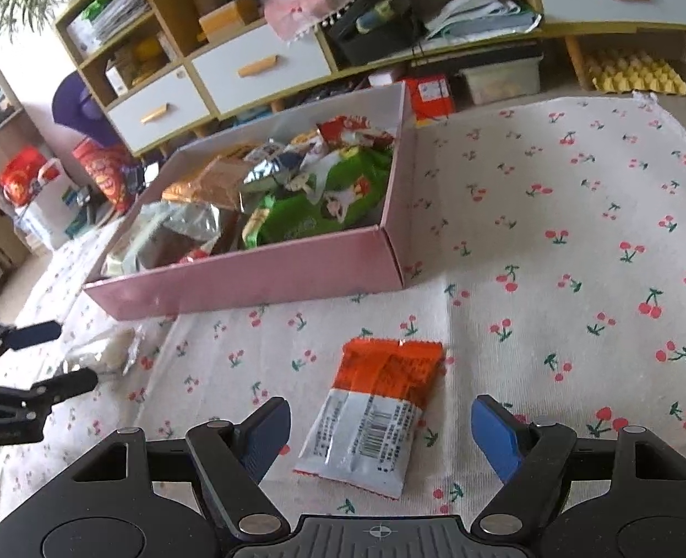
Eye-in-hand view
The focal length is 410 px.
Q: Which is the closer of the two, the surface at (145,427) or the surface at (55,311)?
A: The surface at (145,427).
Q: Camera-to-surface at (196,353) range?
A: 9.9 inches.
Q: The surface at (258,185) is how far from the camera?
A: 10.1 inches.
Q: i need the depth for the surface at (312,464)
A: 6.5 inches.
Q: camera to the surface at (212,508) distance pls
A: 2.4 inches.
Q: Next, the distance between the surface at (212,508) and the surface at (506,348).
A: 5.9 inches.
